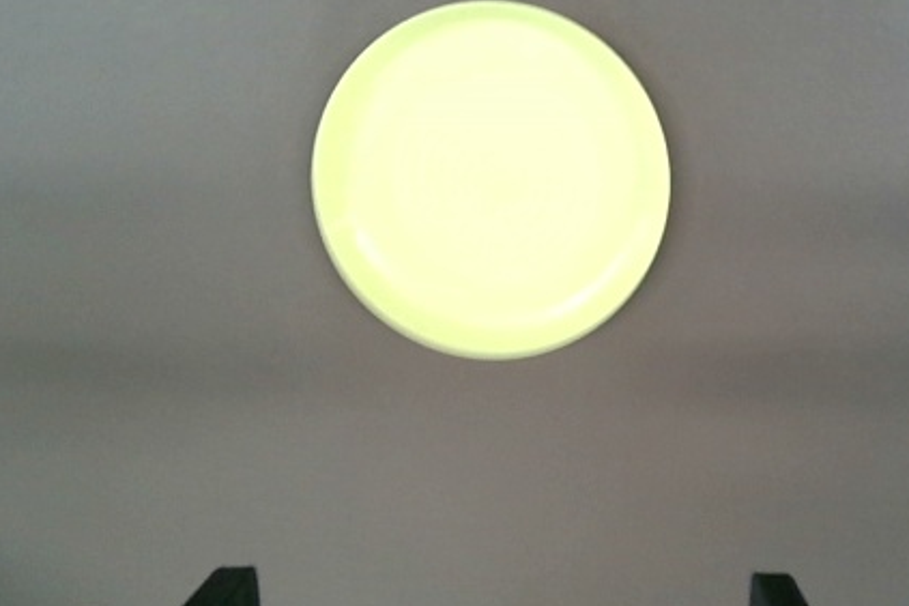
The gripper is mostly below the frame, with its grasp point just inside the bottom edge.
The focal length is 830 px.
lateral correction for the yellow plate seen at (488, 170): 2.9 centimeters to the left
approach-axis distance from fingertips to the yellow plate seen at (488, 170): 29.3 centimeters
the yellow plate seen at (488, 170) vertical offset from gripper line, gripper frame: 9.1 centimeters up
